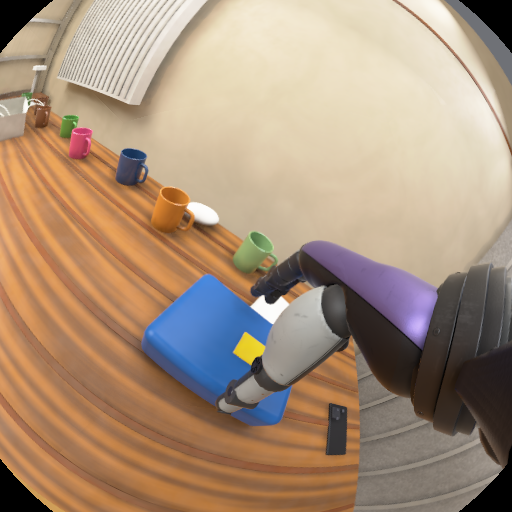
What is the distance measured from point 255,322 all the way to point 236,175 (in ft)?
2.297

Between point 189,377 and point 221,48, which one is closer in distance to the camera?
point 189,377

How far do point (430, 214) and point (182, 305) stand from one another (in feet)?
3.665

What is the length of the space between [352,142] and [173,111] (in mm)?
836

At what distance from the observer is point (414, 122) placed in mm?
518

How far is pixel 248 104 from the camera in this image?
661mm

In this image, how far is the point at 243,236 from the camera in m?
1.001

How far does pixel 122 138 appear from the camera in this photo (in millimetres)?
817

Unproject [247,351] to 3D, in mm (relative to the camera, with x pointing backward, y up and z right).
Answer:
(-294, -155, -14)

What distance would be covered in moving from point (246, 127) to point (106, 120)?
932mm

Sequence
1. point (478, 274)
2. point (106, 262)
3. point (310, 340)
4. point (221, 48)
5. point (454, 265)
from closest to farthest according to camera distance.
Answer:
point (478, 274) → point (310, 340) → point (106, 262) → point (221, 48) → point (454, 265)

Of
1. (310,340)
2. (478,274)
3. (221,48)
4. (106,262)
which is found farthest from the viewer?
(221,48)

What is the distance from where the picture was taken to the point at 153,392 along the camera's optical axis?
0.768 ft

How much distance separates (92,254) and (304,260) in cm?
41.9

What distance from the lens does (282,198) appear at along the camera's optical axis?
85.8 cm

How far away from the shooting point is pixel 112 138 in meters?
0.822

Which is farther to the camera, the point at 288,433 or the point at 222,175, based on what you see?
the point at 222,175

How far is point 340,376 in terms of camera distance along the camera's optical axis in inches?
19.13

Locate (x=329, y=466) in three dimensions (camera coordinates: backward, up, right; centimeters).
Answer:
(-24.5, -49.4, 17.2)

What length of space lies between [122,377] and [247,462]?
0.852 ft

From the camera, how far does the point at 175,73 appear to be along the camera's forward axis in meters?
0.601

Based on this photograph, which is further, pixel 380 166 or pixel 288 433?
pixel 380 166

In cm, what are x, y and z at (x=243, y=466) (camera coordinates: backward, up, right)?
(-19.9, -36.3, -2.2)
